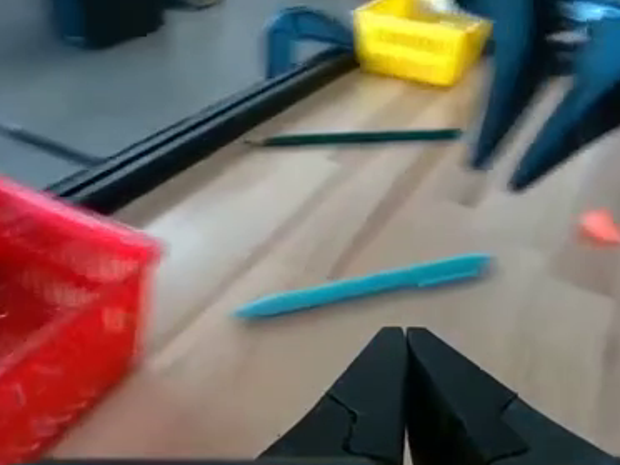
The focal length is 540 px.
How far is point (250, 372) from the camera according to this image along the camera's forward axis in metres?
0.237

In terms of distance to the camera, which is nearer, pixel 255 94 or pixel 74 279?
pixel 74 279

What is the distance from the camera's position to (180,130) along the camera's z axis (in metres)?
0.385

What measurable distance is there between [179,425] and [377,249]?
0.488 ft

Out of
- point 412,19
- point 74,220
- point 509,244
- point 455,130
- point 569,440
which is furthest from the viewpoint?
point 412,19

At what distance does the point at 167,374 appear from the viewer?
23.6 centimetres

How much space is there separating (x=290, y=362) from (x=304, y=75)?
31.6 centimetres

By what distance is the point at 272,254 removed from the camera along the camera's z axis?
306 millimetres

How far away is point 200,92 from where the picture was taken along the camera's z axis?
105.73 inches

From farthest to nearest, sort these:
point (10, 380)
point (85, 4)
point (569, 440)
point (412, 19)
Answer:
point (85, 4) > point (412, 19) > point (10, 380) > point (569, 440)

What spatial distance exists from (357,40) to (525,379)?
40.5cm

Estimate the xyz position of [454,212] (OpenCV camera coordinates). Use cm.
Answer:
(9.4, -1.3, 34.6)

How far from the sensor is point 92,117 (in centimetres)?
241.7

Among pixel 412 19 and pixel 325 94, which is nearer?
pixel 325 94

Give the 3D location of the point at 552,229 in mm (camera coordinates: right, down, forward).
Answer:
(155, -2, 332)

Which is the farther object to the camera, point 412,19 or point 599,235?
point 412,19

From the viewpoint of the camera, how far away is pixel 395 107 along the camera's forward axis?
480 mm

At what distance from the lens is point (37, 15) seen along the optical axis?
3494mm

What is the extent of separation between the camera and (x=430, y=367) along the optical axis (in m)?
0.082

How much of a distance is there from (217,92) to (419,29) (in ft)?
7.567

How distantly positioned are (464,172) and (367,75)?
7.72 inches

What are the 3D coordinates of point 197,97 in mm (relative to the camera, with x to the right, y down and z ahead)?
(-520, -630, 2630)

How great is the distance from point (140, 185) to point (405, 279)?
178 millimetres
